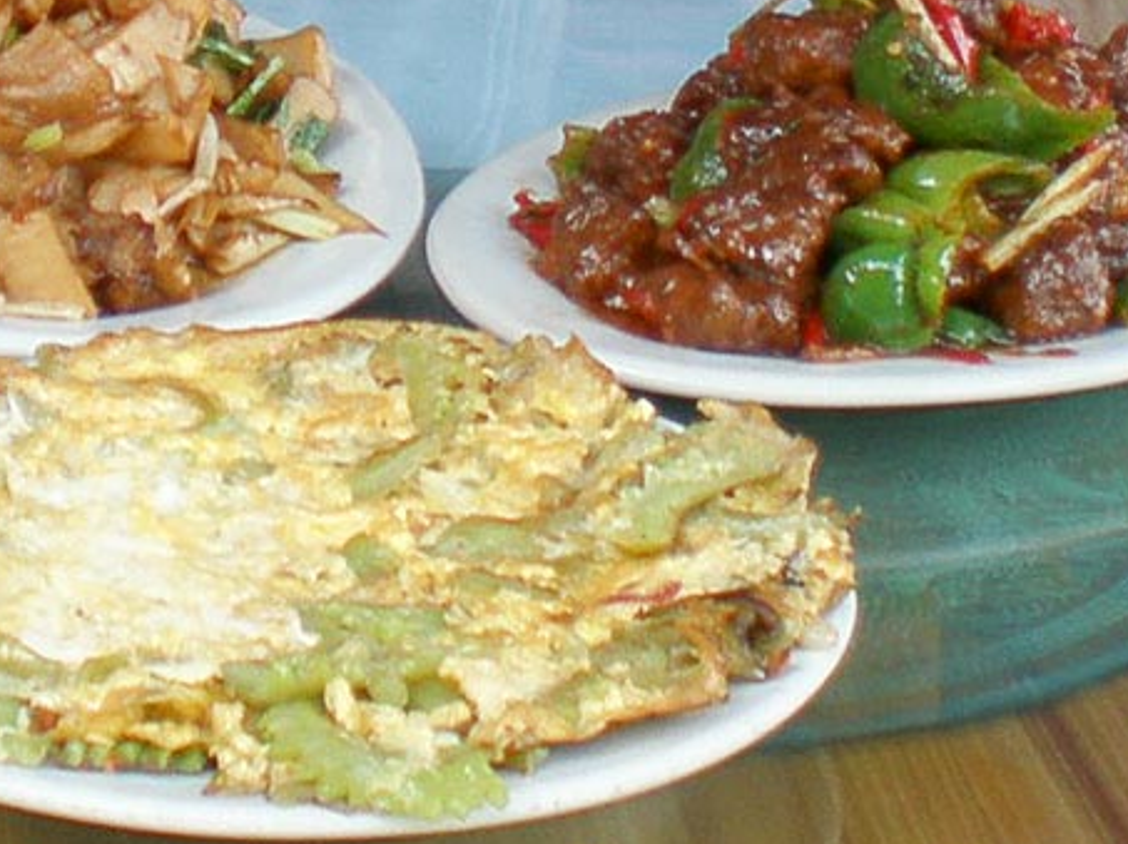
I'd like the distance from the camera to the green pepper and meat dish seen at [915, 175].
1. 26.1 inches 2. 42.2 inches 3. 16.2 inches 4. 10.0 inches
2.

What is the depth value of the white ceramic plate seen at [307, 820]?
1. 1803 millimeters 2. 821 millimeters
2.

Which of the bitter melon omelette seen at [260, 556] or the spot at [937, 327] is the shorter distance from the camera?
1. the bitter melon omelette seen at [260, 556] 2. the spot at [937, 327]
1.

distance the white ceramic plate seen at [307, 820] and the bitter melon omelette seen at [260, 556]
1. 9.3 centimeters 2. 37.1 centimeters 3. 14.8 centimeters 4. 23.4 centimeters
1.

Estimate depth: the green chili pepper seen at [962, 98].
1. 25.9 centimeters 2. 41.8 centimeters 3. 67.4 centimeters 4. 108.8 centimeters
4.

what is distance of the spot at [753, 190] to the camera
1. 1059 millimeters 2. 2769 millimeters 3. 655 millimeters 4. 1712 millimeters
1.

